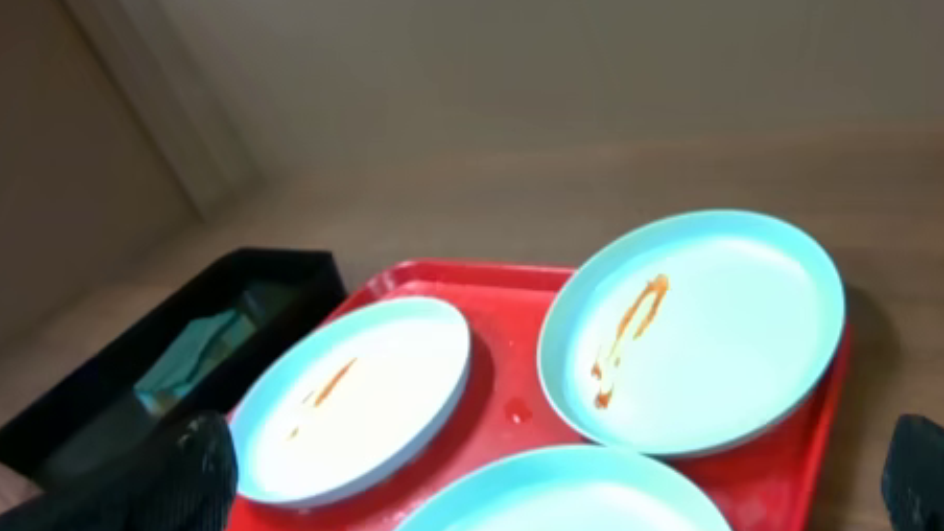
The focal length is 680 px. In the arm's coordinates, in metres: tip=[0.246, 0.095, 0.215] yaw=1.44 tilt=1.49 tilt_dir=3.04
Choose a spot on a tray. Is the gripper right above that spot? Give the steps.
Tray: at (796, 471)
Going straight down, the gripper lands: below the image
Error right in the image ≈ 0.045 m
Error up in the image ≈ 0.151 m
Image right, in the arm's axes = (cos(yaw), sin(yaw)) = (cos(1.44), sin(1.44)) = (0.130, 0.991)
Image up, in the arm's axes = (-sin(yaw), cos(yaw)) = (-0.991, 0.130)
Move = error right · image right + error up · image up = 0.045 · (0.130, 0.991) + 0.151 · (-0.991, 0.130) = (-0.144, 0.064) m
Goal = tip + move = (0.246, 0.095) + (-0.144, 0.064) = (0.102, 0.159) m
Length of the move = √((-0.144)² + 0.064²) = 0.158 m
Lined up (within 0.02 m)? 0.158 ≥ 0.02, so no
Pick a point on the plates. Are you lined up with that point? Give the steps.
Plates: at (702, 325)
Going straight down, the gripper lands: below the image
Error right in the image ≈ 0.019 m
Error up in the image ≈ 0.259 m
Image right, in the arm's axes = (cos(yaw), sin(yaw)) = (cos(1.44), sin(1.44)) = (0.130, 0.991)
Image up, in the arm's axes = (-sin(yaw), cos(yaw)) = (-0.991, 0.130)
Move = error right · image right + error up · image up = 0.019 · (0.130, 0.991) + 0.259 · (-0.991, 0.130) = (-0.254, 0.052) m
Goal = tip + move = (0.246, 0.095) + (-0.254, 0.052) = (-0.008, 0.147) m
Length of the move = √((-0.254)² + 0.052²) = 0.259 m
Lined up (within 0.02 m)? 0.259 ≥ 0.02, so no
